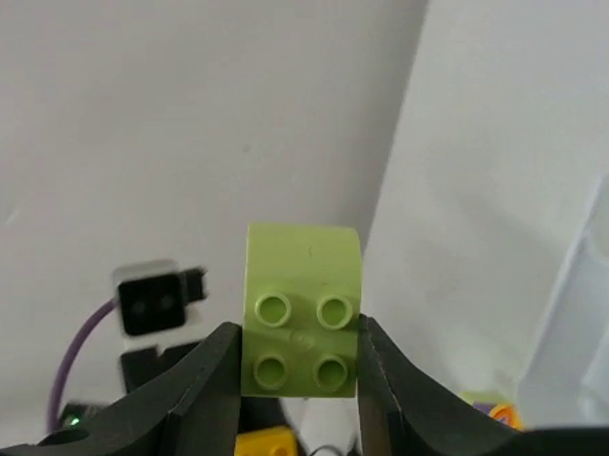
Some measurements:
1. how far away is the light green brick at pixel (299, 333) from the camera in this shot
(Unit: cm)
14.1 cm
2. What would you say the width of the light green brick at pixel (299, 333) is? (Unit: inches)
1.2 in
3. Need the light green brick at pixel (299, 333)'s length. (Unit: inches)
1.8 in
